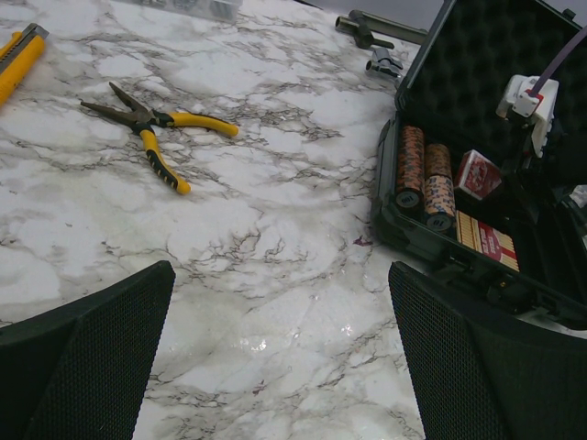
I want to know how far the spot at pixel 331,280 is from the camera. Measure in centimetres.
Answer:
around 38.6 centimetres
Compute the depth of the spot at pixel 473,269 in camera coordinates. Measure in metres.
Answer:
around 0.393 metres
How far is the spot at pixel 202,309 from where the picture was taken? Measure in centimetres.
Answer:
around 32.0 centimetres
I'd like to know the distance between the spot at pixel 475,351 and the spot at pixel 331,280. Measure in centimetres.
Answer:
around 30.6 centimetres
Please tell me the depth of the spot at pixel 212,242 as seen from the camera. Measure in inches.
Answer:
around 14.0 inches
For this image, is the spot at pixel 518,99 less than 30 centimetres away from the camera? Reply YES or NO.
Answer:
NO
